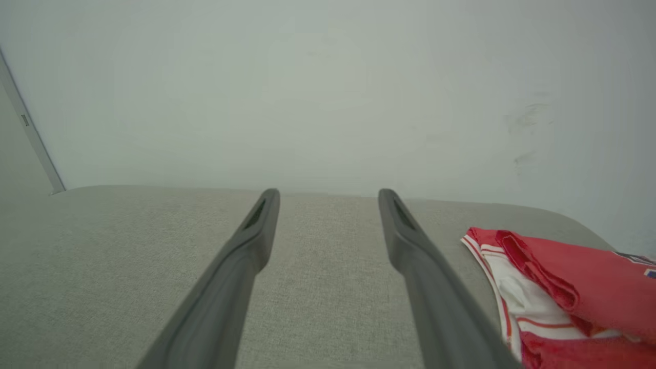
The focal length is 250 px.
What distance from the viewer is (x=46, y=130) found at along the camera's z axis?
806 mm

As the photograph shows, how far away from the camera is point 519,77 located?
1.666 feet

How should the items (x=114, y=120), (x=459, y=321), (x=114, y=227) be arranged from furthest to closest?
(x=114, y=120) → (x=114, y=227) → (x=459, y=321)

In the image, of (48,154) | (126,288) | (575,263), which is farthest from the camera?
(48,154)

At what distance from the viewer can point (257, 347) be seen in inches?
8.38

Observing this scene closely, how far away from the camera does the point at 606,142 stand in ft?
1.70

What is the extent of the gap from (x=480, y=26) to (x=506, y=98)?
15.9 cm

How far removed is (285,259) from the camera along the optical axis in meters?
0.31

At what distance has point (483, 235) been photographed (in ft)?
1.02

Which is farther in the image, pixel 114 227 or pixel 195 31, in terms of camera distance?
pixel 195 31

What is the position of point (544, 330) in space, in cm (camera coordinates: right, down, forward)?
(18.8, 12.9, 20.5)

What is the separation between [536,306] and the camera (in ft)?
0.71

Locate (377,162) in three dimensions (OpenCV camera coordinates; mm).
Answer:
(132, -48, 636)

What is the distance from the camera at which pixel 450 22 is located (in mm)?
495

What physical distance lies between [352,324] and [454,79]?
530 mm

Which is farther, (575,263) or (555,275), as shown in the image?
(575,263)

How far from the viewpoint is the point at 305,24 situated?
0.54 metres

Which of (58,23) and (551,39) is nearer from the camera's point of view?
(551,39)

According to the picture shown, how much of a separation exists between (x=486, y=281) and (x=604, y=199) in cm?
57.4

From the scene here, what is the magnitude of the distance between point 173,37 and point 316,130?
0.42 m

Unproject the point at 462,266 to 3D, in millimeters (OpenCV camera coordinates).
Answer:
(160, 100, 292)

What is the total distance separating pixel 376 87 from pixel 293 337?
0.52m

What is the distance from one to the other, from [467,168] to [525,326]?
1.489ft
